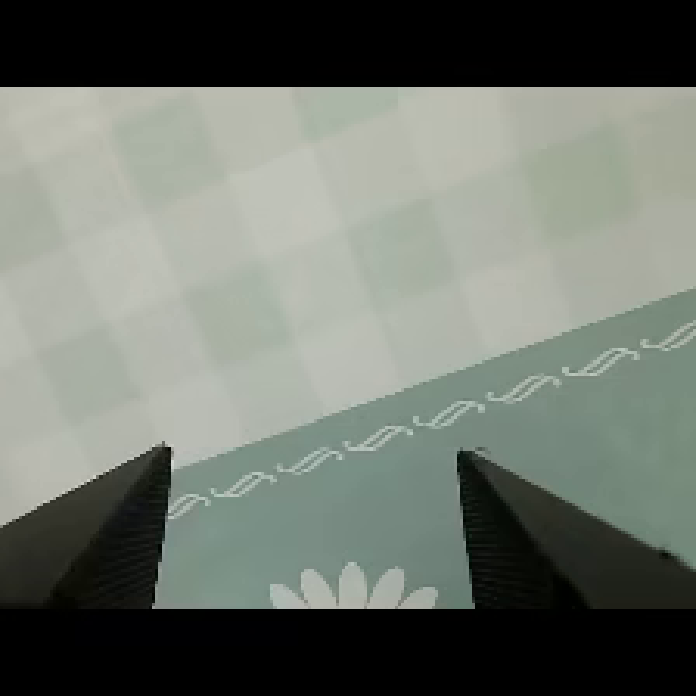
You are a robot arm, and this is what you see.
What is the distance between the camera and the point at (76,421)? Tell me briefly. Depth: 362 millimeters.
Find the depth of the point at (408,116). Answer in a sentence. It's 310 millimeters away.
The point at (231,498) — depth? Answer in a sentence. The camera is 365 millimeters from the point at (231,498).
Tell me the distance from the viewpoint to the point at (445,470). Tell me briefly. Roughly 351 millimeters from the viewpoint.
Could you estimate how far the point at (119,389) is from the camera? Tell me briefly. About 355 millimeters.
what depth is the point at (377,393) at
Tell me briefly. Around 344 millimeters.
